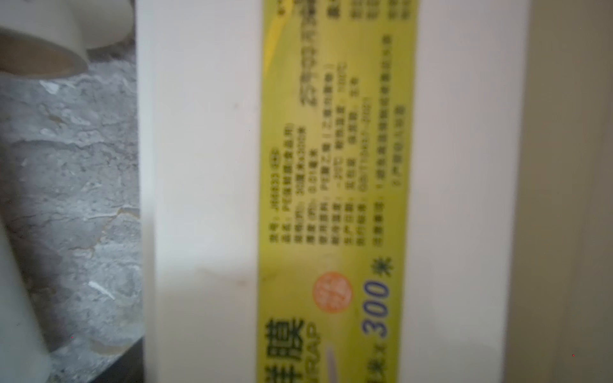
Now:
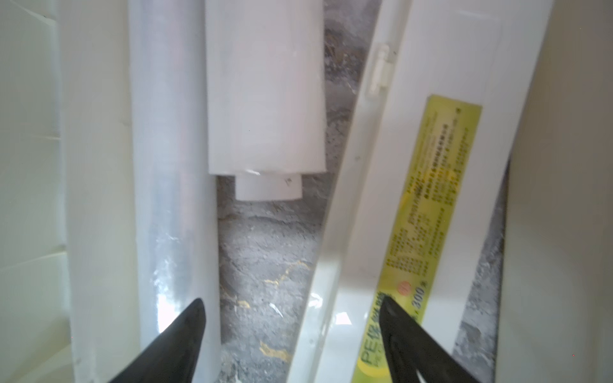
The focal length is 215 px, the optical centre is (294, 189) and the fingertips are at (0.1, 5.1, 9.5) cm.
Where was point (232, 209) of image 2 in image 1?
out of view
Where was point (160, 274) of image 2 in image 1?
out of view
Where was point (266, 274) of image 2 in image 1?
[70, 237]
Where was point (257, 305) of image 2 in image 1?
[69, 288]
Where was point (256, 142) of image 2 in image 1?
out of view
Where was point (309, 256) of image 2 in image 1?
[134, 198]
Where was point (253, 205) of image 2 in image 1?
[12, 120]
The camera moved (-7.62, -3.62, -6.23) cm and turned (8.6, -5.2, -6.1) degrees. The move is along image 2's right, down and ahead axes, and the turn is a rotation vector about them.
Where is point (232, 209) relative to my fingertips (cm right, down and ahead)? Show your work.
Same point in image 1: out of view, so can't triangulate
Depth by eye: about 16.9 cm
Right of the camera = (x - centre x) * depth / focal length = (232 - 294) * 16.9 / 215 = -4.9 cm
Down from the camera = (y - centre y) * depth / focal length = (209 - 189) * 16.9 / 215 = 1.6 cm
Offset = (right, down, depth) - fingertips = (-4.9, 1.6, 16.9) - (0.1, 5.1, 9.5) = (-5.0, -3.5, 7.4) cm
Between the fingers? no
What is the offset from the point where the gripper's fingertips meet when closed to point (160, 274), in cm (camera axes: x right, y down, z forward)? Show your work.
Same point in image 1: out of view, so can't triangulate
Depth by eye: about 11.4 cm
Right of the camera: about -7.1 cm
Down from the camera: about 4.2 cm
Offset = (right, down, depth) - fingertips = (-7.1, 4.2, 11.4) - (0.1, 5.1, 9.5) = (-7.2, -0.9, 1.9) cm
Between the fingers? no
